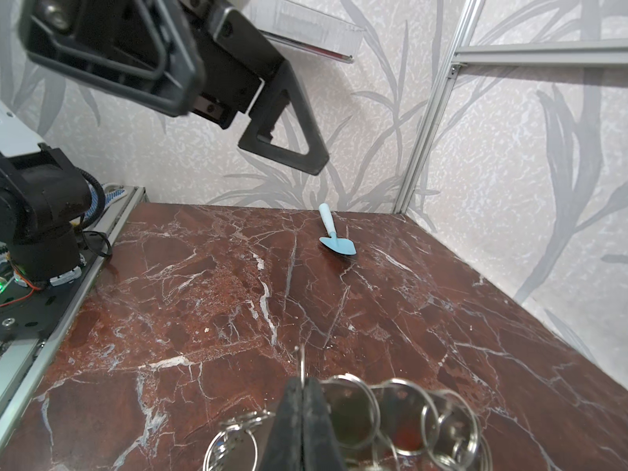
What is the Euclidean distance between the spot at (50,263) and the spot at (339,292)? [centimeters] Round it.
39 cm
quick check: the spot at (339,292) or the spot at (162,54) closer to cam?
The spot at (162,54)
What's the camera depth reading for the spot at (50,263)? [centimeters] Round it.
30 cm
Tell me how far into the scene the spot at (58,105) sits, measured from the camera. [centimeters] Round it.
50 cm
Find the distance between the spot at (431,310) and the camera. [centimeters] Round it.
45 cm
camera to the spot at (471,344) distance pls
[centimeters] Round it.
41 cm
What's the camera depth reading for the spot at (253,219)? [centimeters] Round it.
59 cm
